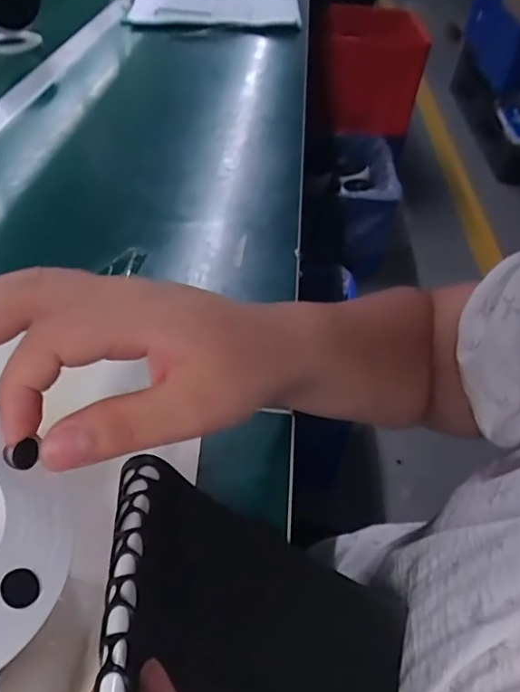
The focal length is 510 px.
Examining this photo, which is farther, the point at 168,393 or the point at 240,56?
the point at 240,56

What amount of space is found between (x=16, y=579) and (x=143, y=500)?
73 mm

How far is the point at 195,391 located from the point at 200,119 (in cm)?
52.9

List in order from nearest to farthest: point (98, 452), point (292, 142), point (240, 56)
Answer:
point (98, 452) < point (292, 142) < point (240, 56)

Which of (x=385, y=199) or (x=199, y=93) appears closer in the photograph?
(x=199, y=93)

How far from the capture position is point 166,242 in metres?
0.432

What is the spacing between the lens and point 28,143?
558 millimetres

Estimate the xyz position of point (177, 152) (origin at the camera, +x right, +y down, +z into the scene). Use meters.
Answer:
(-0.093, -0.217, 0.562)

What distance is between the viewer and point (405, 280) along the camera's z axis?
1844mm

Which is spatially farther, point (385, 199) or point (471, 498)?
point (385, 199)

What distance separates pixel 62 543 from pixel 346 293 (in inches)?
41.57

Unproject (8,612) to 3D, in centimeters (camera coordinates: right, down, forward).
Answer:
(-6.8, 7.2, 13.4)

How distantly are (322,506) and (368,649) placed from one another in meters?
0.295

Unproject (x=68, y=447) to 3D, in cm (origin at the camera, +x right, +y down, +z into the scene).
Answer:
(-6.2, 3.3, 16.2)

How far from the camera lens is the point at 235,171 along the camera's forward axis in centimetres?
53.3

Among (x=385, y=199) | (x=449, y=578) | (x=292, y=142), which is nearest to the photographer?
(x=449, y=578)

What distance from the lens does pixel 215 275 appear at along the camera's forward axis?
406 mm

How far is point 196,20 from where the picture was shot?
88.1 centimetres

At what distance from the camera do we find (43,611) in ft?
0.461

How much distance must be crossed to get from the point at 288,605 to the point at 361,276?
157.8 cm

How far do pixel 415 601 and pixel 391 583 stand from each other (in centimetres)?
5.1

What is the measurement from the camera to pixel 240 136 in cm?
60.7

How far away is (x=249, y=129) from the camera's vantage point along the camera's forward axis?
0.624m
